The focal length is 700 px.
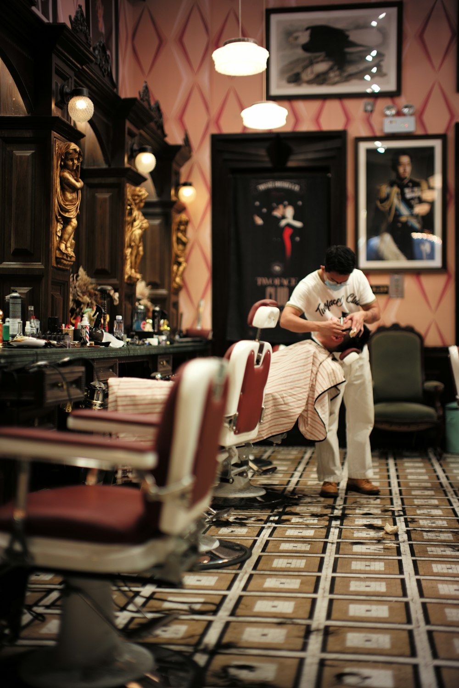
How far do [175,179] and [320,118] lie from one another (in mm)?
1500

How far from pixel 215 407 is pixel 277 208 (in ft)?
17.2

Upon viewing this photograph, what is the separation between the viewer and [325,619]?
2.33m

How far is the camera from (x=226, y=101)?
22.2ft

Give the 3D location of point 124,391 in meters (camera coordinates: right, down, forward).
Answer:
(-0.39, 0.18, 2.63)

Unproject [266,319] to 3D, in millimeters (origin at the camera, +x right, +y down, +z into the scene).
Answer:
(189, -124, 3553)

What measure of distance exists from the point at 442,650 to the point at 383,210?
5052 millimetres

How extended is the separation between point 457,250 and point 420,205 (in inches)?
21.4

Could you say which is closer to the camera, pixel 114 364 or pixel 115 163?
pixel 114 364

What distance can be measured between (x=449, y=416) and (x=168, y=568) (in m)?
4.88

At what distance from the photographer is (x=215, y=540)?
3088 millimetres

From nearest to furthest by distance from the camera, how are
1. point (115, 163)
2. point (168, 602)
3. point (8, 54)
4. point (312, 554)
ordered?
point (168, 602)
point (312, 554)
point (8, 54)
point (115, 163)

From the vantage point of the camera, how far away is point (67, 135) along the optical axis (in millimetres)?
4211

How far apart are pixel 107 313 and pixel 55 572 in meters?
3.38

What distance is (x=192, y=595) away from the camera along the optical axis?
2.55 metres

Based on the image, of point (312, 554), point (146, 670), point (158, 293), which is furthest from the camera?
point (158, 293)

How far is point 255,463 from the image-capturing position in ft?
17.1

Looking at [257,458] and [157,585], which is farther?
[257,458]

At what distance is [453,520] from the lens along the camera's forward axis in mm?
3670

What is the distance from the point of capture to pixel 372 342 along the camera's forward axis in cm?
640

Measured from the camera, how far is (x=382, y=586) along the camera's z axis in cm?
266

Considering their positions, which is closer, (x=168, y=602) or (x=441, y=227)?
(x=168, y=602)

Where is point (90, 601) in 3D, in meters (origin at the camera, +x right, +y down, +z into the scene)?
(-0.37, 0.69, 1.89)
